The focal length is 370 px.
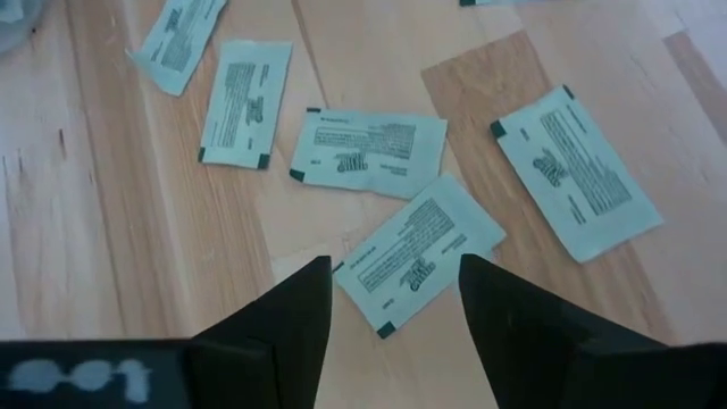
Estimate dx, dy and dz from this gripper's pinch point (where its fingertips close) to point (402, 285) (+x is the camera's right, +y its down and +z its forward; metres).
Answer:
(0.004, 0.012, 0.035)

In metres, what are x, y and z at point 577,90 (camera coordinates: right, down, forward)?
(0.085, -0.047, 0.145)

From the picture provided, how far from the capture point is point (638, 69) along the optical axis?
0.467ft

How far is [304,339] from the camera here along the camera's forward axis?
7.4cm

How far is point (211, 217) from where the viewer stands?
0.545ft

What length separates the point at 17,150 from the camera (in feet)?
0.640

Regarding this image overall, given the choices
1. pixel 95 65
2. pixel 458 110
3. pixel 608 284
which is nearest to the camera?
pixel 608 284

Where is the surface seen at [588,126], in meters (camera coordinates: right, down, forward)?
(0.087, -0.032, 0.142)

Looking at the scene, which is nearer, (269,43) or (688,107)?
(688,107)

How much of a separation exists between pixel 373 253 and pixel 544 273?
0.214 feet

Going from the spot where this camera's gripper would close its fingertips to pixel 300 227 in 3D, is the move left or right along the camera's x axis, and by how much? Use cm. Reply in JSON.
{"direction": "left", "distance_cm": 3.8}

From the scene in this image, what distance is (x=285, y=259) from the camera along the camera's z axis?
0.513ft

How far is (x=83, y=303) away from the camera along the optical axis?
0.562 ft

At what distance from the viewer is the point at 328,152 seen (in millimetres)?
158

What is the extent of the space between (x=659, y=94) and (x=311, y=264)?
14.6 cm

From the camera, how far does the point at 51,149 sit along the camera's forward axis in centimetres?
19.1

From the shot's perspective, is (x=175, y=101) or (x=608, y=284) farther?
(x=175, y=101)

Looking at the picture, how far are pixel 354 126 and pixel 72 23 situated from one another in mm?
179

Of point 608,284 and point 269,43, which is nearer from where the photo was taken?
point 608,284

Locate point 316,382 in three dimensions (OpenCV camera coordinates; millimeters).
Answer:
(-12, 41, 86)

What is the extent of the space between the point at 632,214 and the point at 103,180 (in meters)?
0.234

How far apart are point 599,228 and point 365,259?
89 mm

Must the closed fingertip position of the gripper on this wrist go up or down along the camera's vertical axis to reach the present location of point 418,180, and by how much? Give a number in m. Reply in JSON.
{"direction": "up", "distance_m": 0.030}

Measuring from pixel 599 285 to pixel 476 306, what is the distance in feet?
0.229

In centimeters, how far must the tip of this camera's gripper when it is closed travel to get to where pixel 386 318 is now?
4.2

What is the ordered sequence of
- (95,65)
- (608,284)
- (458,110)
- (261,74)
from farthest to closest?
(95,65), (261,74), (458,110), (608,284)

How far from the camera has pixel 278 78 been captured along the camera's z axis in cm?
17.1
